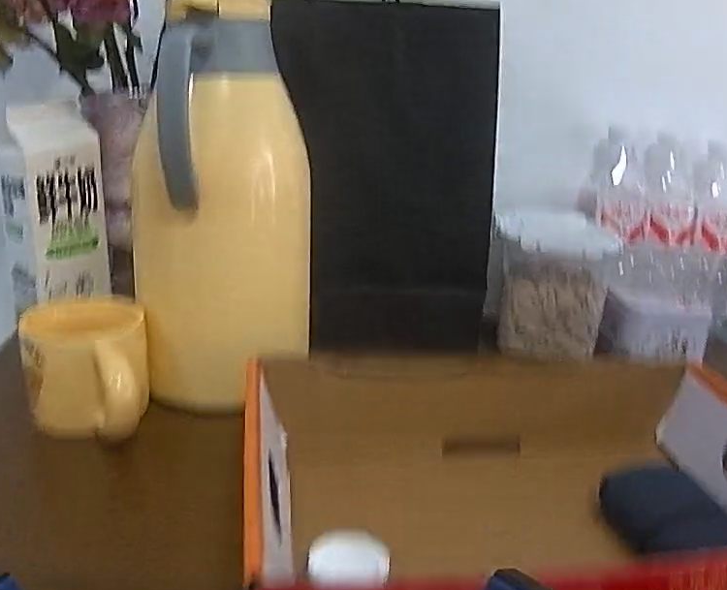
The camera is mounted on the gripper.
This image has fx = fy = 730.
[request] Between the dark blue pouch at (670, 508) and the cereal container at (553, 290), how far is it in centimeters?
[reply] 29.9 centimeters
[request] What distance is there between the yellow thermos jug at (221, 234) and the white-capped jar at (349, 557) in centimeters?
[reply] 25.3 centimeters
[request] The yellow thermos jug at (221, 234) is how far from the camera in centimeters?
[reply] 50.7 centimeters
